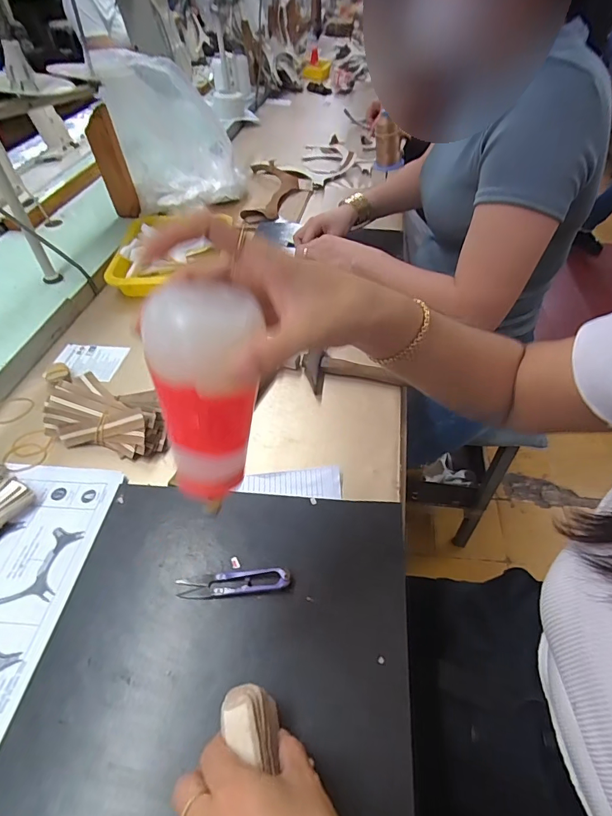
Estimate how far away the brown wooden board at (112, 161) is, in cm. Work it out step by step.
Edge pixels: (93, 108), (132, 218)
Physical span ≈ 22.3 cm
Span in pixels = √((132 − 93)² + (218 − 108)²) = 117 px
Focal length ≈ 420 px
Distance = focal length × physical span ÷ span in pixels = 420 × 22.3 ÷ 117 = 80.1 cm
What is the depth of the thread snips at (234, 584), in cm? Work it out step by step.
Edge pixels: (179, 587), (291, 577)
Physical span ≈ 10.5 cm
Span in pixels = √((291 − 179)² + (587 − 577)²) = 112 px
Distance = focal length × physical span ÷ span in pixels = 420 × 10.5 ÷ 112 = 39.4 cm
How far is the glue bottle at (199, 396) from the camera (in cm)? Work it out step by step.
Edge pixels: (202, 282), (202, 500)
Physical span ≈ 13.1 cm
Span in pixels = 500 − 282 = 218 px
Distance = focal length × physical span ÷ span in pixels = 420 × 13.1 ÷ 218 = 25.2 cm
